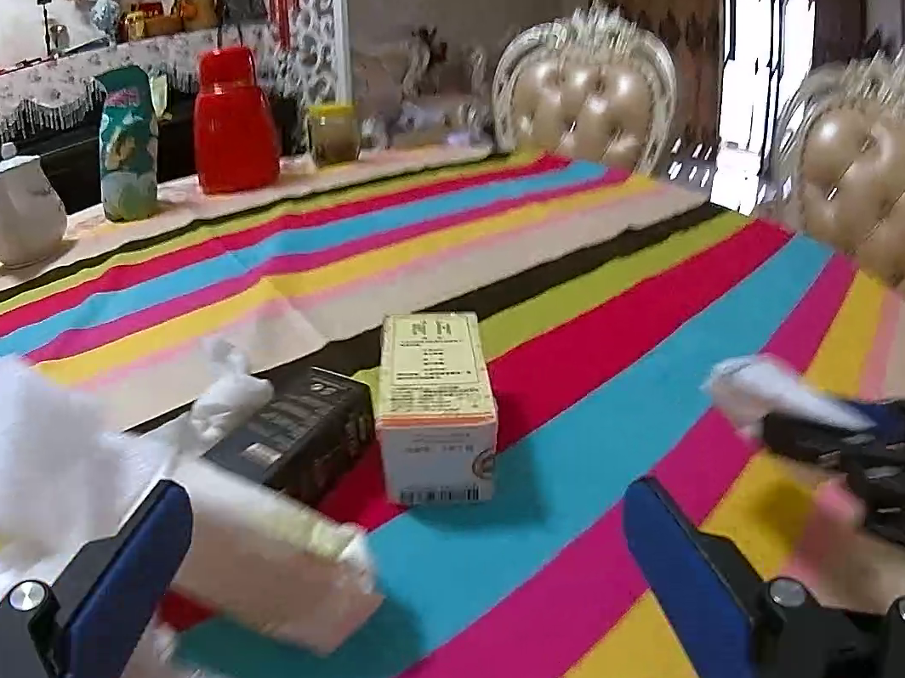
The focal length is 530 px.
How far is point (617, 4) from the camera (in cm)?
446.5
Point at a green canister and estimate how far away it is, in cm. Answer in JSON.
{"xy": [128, 145], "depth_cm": 66.0}
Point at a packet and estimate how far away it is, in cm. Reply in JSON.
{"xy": [762, 394], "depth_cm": 17.6}
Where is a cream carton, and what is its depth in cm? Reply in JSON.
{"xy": [436, 408], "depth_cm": 22.5}
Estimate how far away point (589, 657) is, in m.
0.165
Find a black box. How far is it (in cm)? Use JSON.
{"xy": [295, 429], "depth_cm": 23.5}
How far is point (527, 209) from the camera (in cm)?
63.5
